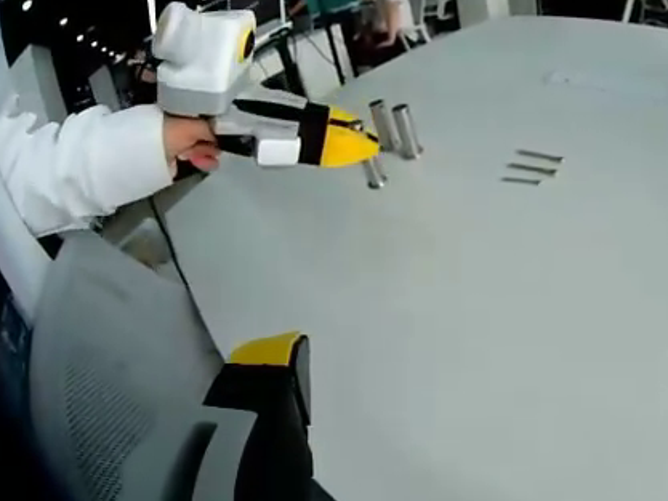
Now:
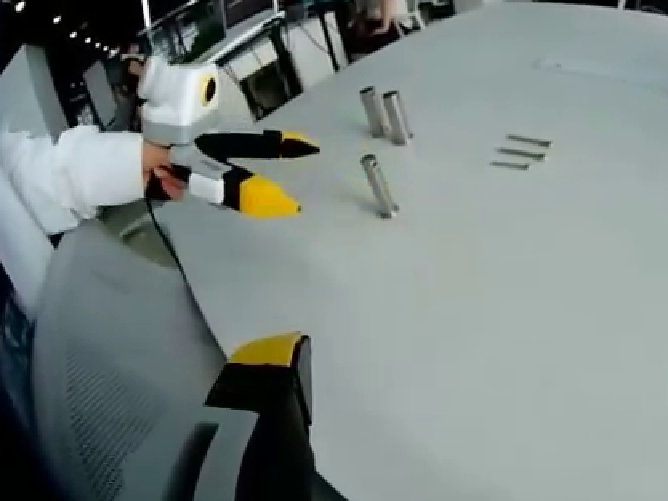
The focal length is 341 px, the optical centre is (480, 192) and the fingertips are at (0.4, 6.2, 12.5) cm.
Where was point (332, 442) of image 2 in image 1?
[332, 451]
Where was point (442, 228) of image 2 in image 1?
[453, 241]
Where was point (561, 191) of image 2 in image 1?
[570, 204]
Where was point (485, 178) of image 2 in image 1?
[495, 192]
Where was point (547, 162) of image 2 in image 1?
[558, 177]
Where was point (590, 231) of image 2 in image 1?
[601, 246]
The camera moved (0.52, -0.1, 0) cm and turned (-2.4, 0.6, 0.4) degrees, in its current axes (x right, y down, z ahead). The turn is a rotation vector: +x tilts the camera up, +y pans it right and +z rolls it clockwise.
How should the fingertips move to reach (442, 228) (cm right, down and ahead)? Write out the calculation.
Match in image 1: (453, 241)
Lens distortion: small
Without the rotation = (453, 241) rotated by (2.4, -0.6, -0.4) degrees = (450, 227)
Disparity in x = 450 - 442 = 8 px, too small to triangulate
Depth ≈ 28.7 cm
Right of the camera = (x - centre x) · depth / focal length = (442 - 480) · 28.7 / 341 = -3.2 cm
Down from the camera = (y - centre y) · depth / focal length = (228 - 192) · 28.7 / 341 = 3.0 cm
Offset = (right, down, depth) - fingertips = (-3.2, 3.0, 28.7) - (0.4, 6.2, 12.5) = (-3.6, -3.2, 16.2) cm
Would closing now pinch that exact spot? no
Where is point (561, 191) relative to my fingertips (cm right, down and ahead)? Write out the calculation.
Match in image 1: (570, 204)
Lens distortion: small
Without the rotation = (570, 204) rotated by (2.4, -0.6, -0.4) degrees = (566, 189)
Disparity in x = 566 - 561 = 5 px, too small to triangulate
Depth ≈ 30.1 cm
Right of the camera = (x - centre x) · depth / focal length = (561 - 480) · 30.1 / 341 = 7.1 cm
Down from the camera = (y - centre y) · depth / focal length = (191 - 192) · 30.1 / 341 = -0.1 cm
Offset = (right, down, depth) - fingertips = (7.1, -0.1, 30.1) - (0.4, 6.2, 12.5) = (6.7, -6.3, 17.6) cm
Would closing now pinch that exact spot? no
